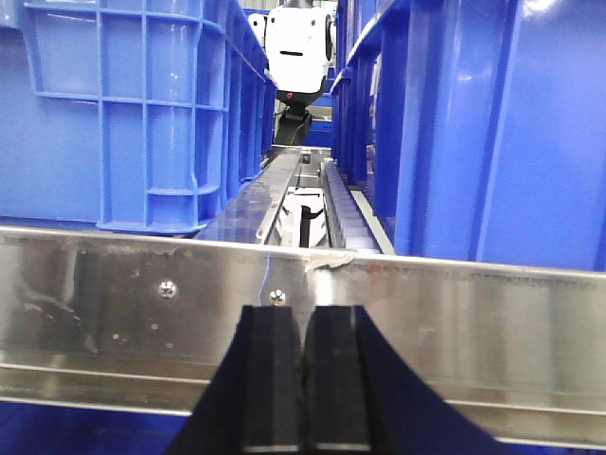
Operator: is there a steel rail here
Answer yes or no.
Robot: Yes.
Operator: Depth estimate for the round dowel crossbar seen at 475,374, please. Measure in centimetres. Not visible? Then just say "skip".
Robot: skip
